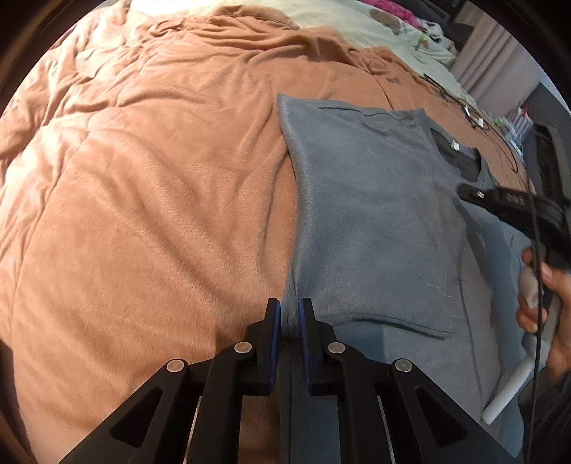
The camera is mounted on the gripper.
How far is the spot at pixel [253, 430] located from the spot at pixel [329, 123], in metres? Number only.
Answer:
0.262
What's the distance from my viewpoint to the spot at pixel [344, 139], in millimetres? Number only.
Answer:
190
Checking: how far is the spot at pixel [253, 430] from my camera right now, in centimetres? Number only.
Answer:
9.2
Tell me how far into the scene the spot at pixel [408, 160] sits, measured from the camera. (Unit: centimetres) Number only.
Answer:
20.7
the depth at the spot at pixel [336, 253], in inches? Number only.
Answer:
5.4
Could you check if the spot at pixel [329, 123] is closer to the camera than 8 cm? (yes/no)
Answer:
No
